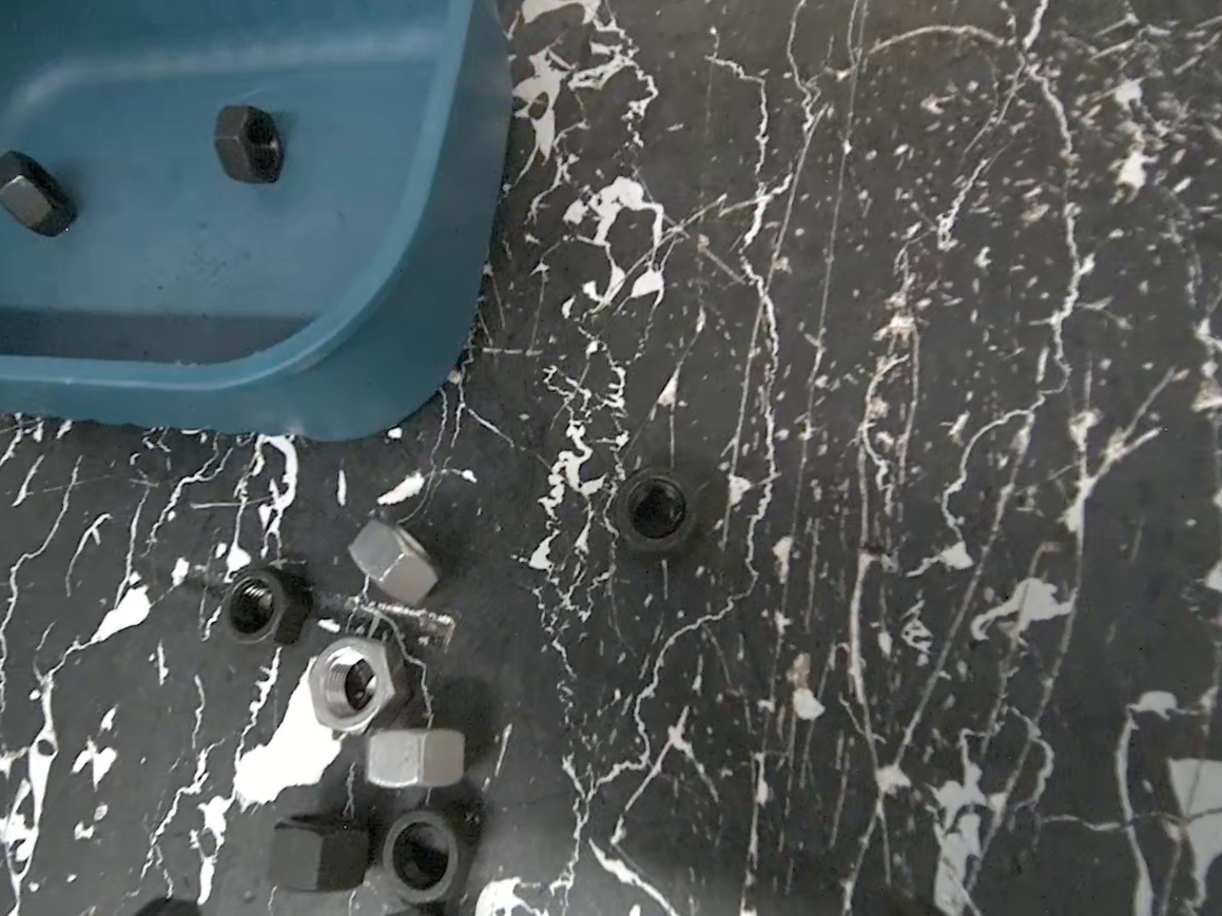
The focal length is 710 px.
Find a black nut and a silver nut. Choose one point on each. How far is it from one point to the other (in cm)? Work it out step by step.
Black nut: at (319, 851), depth ≈ 16.9 cm
Silver nut: at (390, 557), depth ≈ 18.2 cm
Difference in the image plane ≈ 6.7 cm
Depth difference = 18.2 - 16.9 = 1.3 cm
Total distance = √(difference in the image plane² + depth difference²) = √(6.7² + 1.3²) = 6.8 cm
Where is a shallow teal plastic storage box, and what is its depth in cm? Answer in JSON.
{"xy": [59, 25], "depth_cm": 28.9}
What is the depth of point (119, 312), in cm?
25.6
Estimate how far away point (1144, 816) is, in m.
0.15
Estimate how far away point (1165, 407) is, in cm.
16.8
